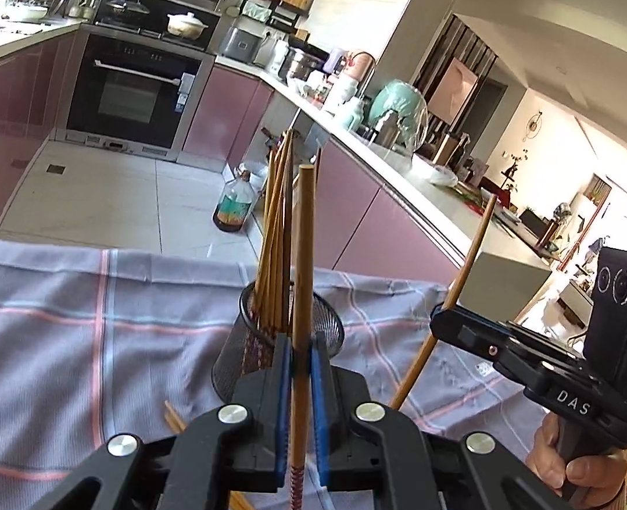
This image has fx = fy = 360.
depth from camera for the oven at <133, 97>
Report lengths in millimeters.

About 1873 millimeters.

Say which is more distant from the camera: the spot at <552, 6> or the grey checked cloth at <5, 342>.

The spot at <552, 6>.

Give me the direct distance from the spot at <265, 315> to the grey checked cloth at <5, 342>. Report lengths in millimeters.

About 229 millimeters.

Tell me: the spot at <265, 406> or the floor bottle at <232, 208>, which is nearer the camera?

The spot at <265, 406>.

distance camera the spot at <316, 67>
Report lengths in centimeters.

About 192.8 centimeters.

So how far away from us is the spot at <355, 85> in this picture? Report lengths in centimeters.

About 171.9 centimeters.

